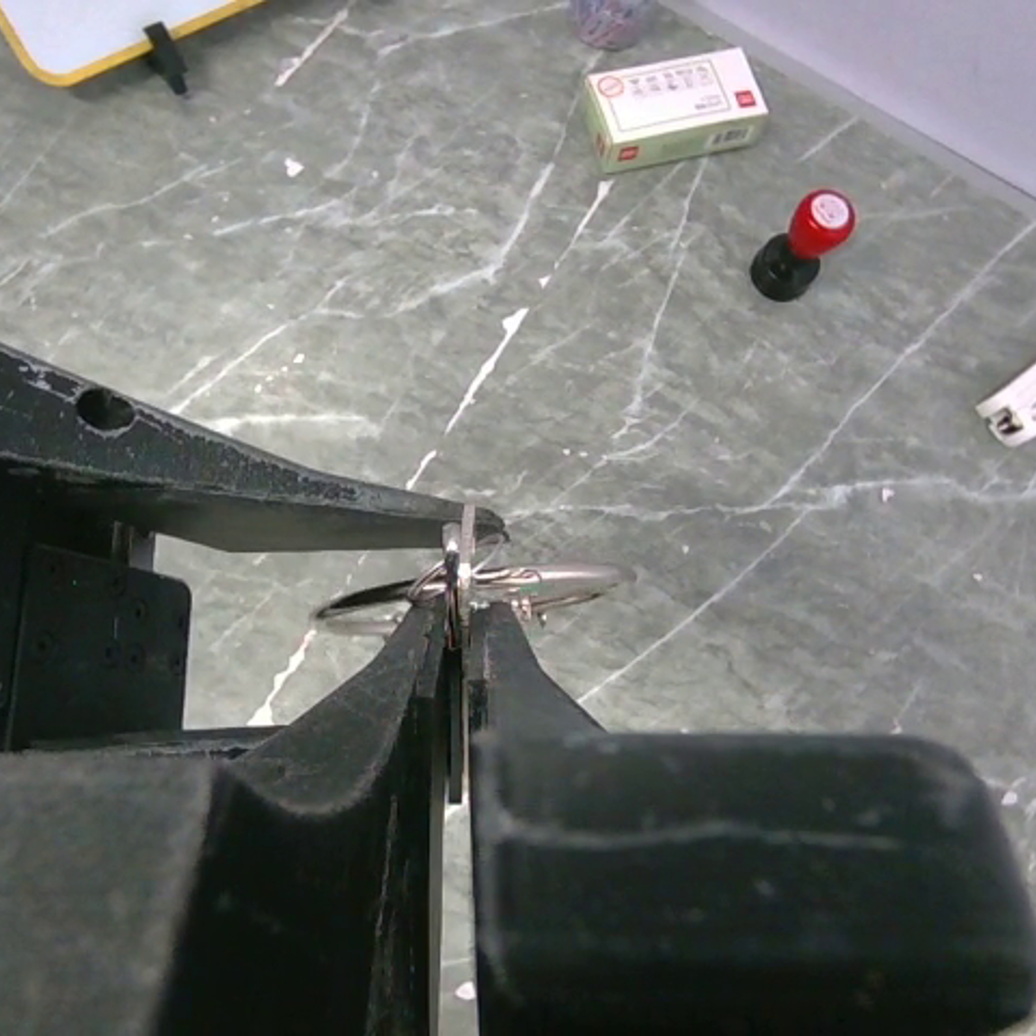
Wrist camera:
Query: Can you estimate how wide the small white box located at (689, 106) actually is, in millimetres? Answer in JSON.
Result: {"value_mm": 61}
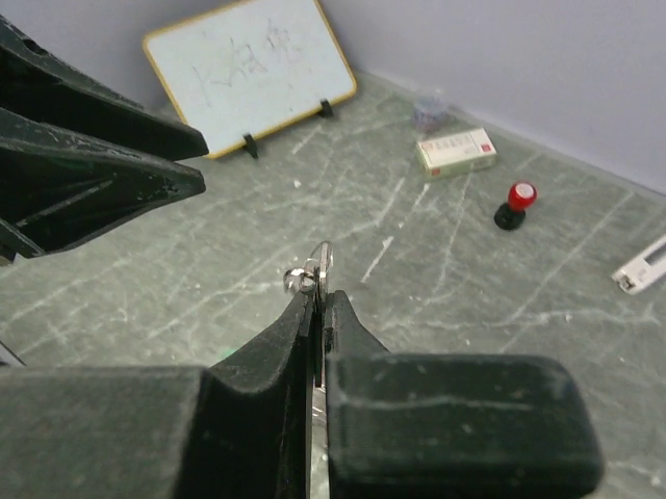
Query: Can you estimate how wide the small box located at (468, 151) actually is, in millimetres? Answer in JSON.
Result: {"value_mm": 63}
